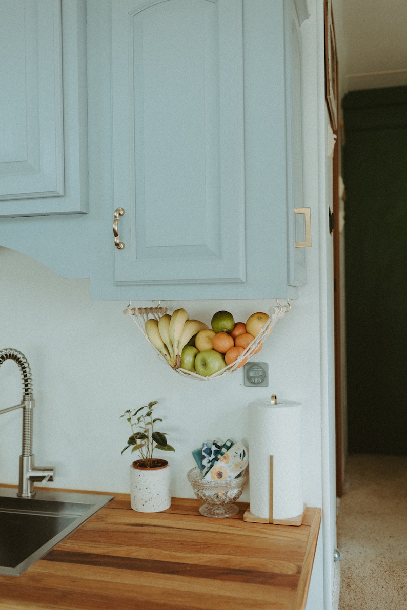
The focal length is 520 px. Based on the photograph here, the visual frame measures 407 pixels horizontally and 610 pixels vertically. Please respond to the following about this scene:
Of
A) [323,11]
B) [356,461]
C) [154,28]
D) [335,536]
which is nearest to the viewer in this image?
[154,28]

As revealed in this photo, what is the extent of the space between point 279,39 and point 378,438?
3.37 metres

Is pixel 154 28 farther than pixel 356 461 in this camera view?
No

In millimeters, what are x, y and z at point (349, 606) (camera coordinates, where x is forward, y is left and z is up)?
(1918, -542, -1122)

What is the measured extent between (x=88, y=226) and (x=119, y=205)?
0.30 feet

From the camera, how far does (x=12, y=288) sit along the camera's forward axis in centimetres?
161

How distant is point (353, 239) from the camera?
12.6 ft

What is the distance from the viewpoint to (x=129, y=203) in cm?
115

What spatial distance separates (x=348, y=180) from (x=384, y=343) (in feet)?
4.06

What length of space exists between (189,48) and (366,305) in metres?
3.04

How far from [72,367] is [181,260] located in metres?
0.65

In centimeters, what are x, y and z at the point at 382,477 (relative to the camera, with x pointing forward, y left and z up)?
(329, -114, -110)

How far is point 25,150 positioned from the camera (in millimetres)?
1184

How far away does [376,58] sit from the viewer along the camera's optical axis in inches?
125

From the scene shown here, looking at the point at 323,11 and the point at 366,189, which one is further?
the point at 366,189

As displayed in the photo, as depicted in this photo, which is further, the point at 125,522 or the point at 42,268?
the point at 42,268

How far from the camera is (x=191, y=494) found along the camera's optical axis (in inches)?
57.6

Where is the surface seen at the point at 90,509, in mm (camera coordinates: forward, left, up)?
(1388, 303, -550)

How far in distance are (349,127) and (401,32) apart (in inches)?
37.6

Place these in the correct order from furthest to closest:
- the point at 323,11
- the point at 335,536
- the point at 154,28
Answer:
the point at 335,536
the point at 323,11
the point at 154,28

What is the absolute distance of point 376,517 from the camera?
2.67m

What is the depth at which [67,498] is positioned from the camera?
148 cm

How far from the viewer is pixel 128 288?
116 centimetres
